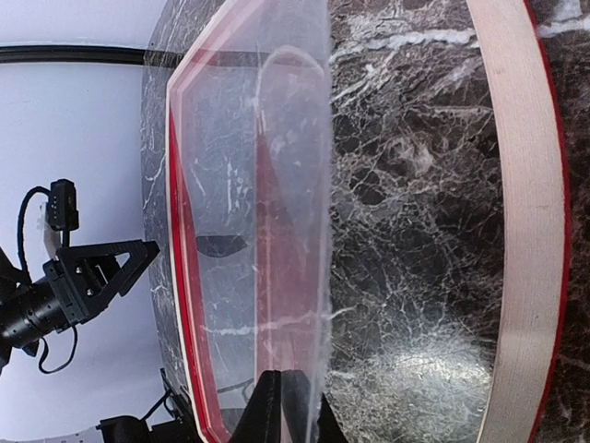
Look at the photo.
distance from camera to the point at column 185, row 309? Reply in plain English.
Maybe 32.3 cm.
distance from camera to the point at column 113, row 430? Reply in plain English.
Maybe 35.5 cm.
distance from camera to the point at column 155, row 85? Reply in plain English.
Maybe 47.3 cm.
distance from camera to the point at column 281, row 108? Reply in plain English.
Maybe 17.1 cm.
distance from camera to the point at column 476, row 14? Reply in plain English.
Maybe 7.6 cm.
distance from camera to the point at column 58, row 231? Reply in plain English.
Maybe 26.8 cm.
